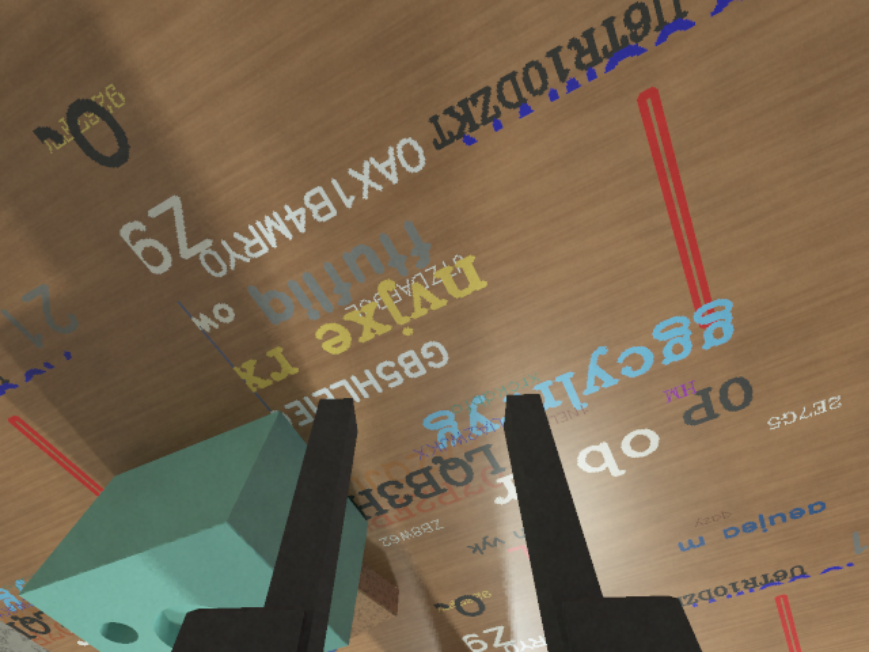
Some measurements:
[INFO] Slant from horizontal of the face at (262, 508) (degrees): 90 deg
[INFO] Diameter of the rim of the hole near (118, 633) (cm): 2.0 centimetres
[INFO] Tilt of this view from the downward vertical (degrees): 28 deg
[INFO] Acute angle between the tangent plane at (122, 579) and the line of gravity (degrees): 90 deg
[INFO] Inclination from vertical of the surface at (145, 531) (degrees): 0 deg
